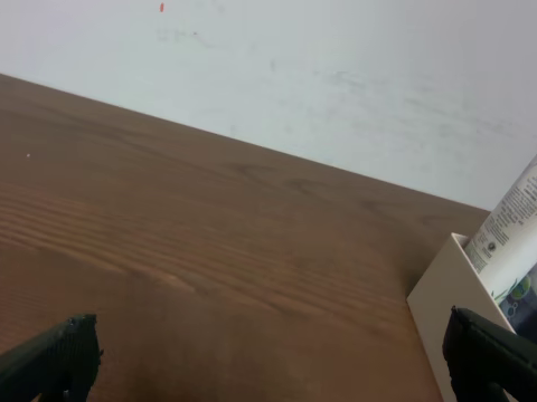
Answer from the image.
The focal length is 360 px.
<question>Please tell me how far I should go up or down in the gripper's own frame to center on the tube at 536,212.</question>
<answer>Down: 59 mm.</answer>
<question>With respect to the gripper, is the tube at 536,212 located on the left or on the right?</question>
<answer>Right.</answer>
